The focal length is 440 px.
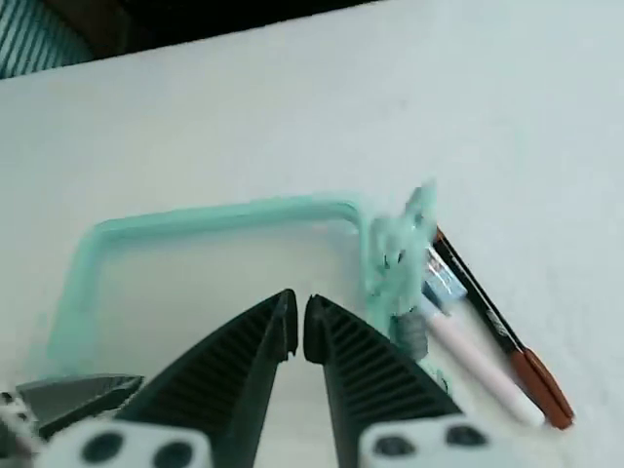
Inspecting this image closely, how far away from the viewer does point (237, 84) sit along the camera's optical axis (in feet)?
1.137

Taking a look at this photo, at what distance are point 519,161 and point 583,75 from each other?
8.0cm

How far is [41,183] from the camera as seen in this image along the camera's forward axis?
34.3 centimetres

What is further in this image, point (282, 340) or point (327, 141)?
point (327, 141)

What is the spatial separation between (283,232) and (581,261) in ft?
0.601

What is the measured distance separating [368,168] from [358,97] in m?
0.060

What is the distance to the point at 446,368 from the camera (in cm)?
25.0

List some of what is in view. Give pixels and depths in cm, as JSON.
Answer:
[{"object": "white pen", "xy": [478, 367], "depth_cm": 24.3}, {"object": "brown-capped black pen", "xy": [498, 322], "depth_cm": 24.8}]

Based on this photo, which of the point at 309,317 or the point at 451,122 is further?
the point at 451,122

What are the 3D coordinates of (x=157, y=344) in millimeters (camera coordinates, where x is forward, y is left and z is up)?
(284, 105, -71)

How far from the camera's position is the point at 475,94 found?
1.013 ft

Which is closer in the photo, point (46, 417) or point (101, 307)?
point (46, 417)

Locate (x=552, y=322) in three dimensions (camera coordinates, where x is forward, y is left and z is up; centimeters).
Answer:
(24.8, -13.0, -4.9)

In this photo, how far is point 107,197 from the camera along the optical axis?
0.328 meters

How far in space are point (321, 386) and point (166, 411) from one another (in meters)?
0.185

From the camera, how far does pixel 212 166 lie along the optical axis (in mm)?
325

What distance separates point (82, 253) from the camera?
313mm

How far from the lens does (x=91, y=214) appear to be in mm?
325
